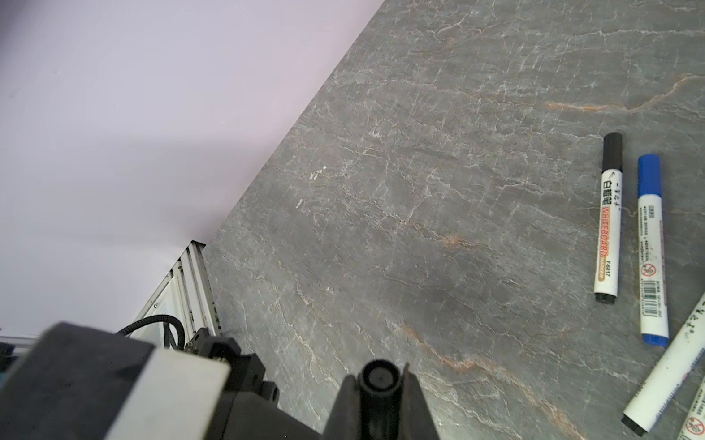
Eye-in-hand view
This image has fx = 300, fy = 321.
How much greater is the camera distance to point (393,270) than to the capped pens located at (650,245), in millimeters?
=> 144 mm
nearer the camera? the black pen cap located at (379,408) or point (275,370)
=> the black pen cap located at (379,408)
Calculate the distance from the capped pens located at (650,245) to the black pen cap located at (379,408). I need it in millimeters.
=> 245 mm
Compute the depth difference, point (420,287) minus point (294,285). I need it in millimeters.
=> -122 mm
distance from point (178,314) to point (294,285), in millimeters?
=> 304 mm
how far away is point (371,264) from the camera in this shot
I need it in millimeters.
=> 369 mm
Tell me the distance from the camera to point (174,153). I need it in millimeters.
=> 569 mm
